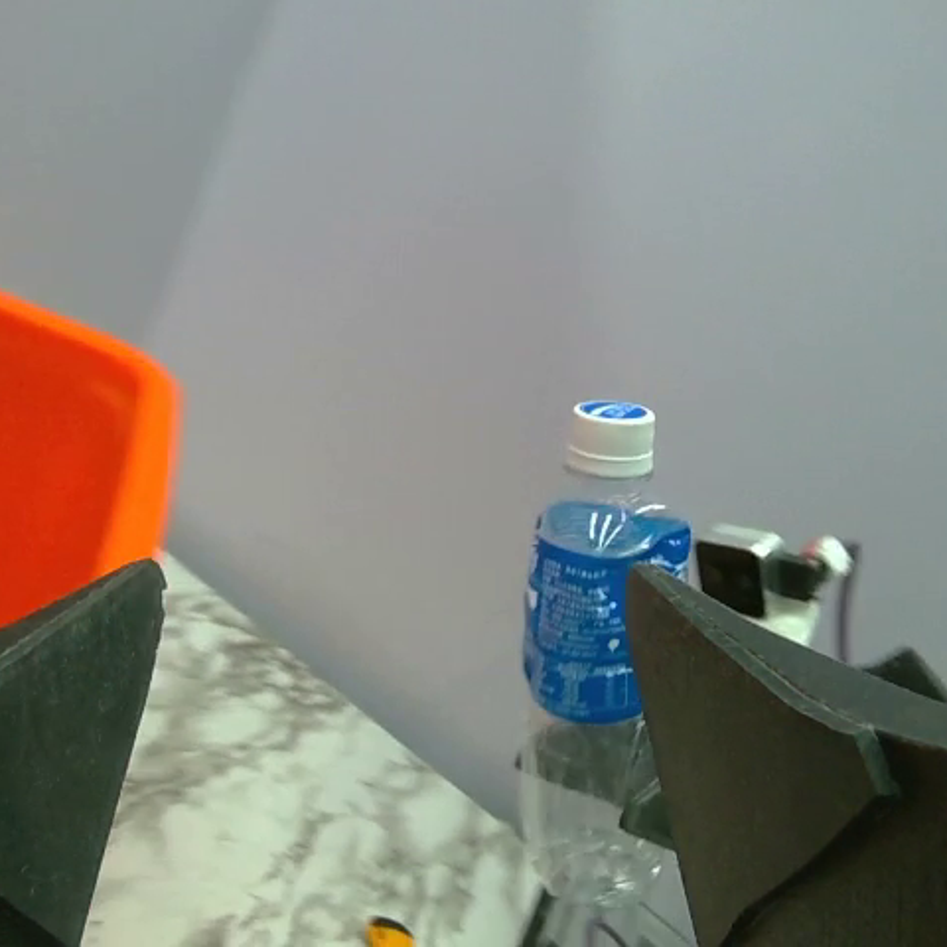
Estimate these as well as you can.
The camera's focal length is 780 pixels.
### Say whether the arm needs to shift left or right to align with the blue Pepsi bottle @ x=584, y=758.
Right.

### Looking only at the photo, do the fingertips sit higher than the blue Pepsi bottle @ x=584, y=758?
Yes.

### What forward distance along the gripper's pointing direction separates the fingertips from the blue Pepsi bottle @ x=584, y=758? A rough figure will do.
It's 3cm.

